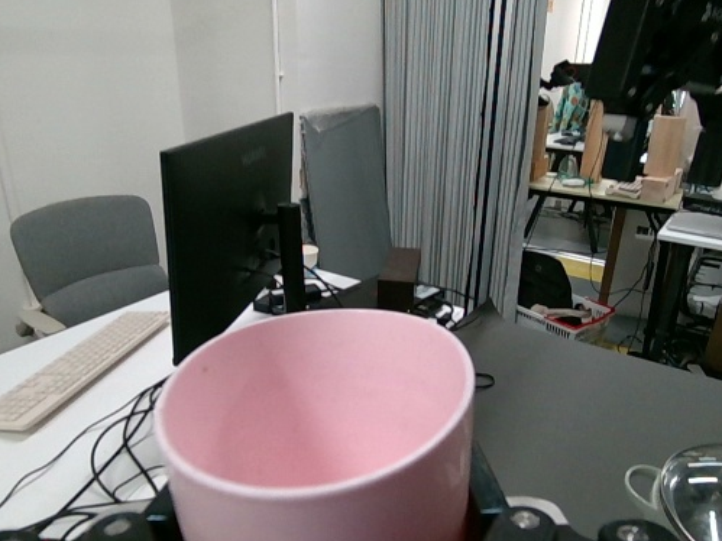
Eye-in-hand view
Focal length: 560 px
more remote of the point at (203, 389) and the point at (576, 381) ... the point at (576, 381)
the point at (159, 136) range from camera ... 259 centimeters
depth order the point at (230, 67) vs the point at (83, 317) - farther ... the point at (230, 67)
